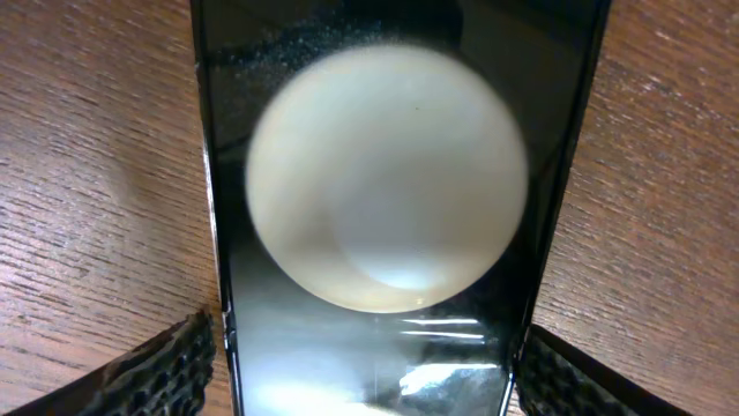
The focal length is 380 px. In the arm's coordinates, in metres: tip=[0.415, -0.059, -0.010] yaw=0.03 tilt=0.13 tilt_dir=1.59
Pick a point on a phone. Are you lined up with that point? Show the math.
Phone: pixel (325, 358)
Spot straight below the gripper: (366, 341)
Gap right in the picture ~ -0.010 m
Gap up in the picture ~ -0.004 m
Picture right, in the arm's axes = (cos(yaw), sin(yaw)) = (cos(0.03), sin(0.03)) = (1.000, 0.030)
Picture up, in the arm's axes = (-sin(yaw), cos(yaw)) = (-0.030, 1.000)
Move = gap right * picture right + gap up * picture up = -0.010 * (1.000, 0.030) + (-0.004) * (-0.030, 1.000) = (-0.010, -0.004) m
Goal = tip + move = (0.415, -0.059) + (-0.010, -0.004) = (0.405, -0.063) m
Length of the move = sqrt((-0.010)**2 + (-0.004)**2) = 0.011 m
Lined up (within 0.02 m)? 0.011 < 0.02, so yes
